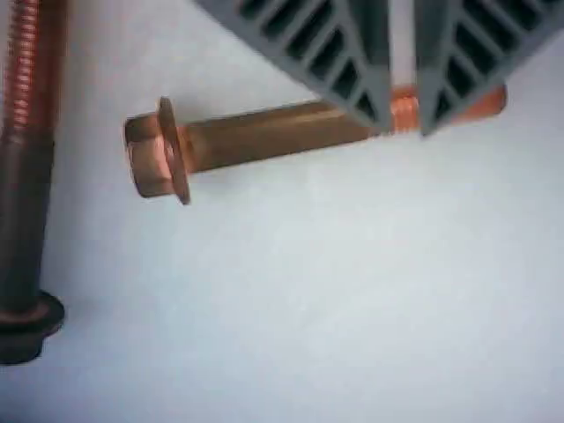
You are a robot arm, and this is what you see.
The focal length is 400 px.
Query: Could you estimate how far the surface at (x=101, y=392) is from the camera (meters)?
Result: 0.181 m.
